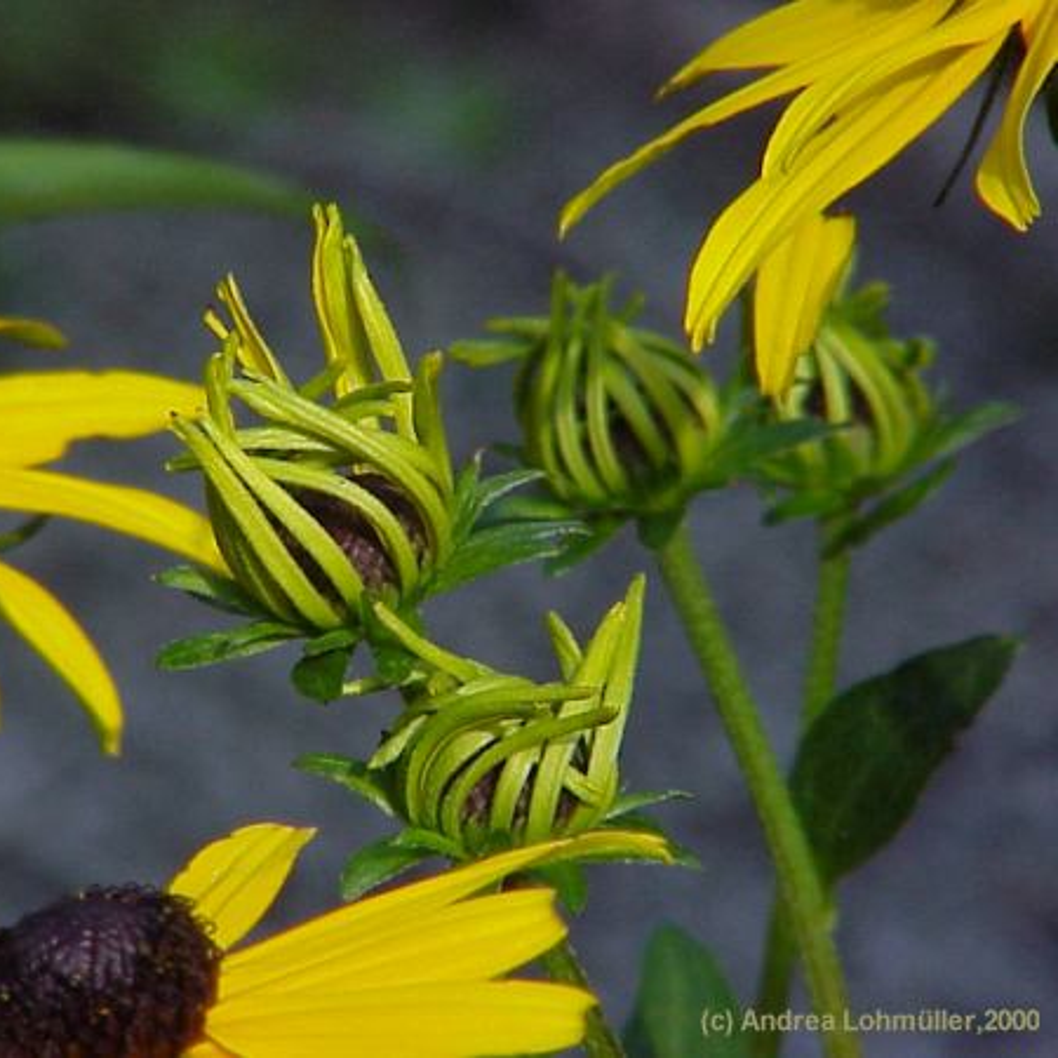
Which is at less depth: the rudbeckia fulgida flower at pixel <325, 452> or the green stem at pixel <814, 708>? Format: JSON
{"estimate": "rudbeckia fulgida flower"}

Which one is more in the foreground, the dark cone of flower at pixel <360, 530> or the drooping yellow petal at pixel <48, 499>? Format: JSON
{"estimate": "dark cone of flower"}

Could you estimate how far the green leaf at pixel <887, 746> is from the camera (m)? Format: JSON
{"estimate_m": 0.288}

In this photo, does the spot at pixel <367, 337> lie less than 0.45 meters from the point the shot was taken from? Format: JSON
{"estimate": true}

How far is the drooping yellow petal at pixel <48, 499> to the dark cone of flower at pixel <360, 530> (m)? Format: JSON
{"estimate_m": 0.060}

Please give distance of the green stem at pixel <814, 708> from the green leaf at pixel <887, 746>. [m] Format: JSON
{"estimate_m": 0.011}

Does the spot at pixel <962, 48> sit beyond the 0.12 meters mark from the camera? Format: JSON
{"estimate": true}

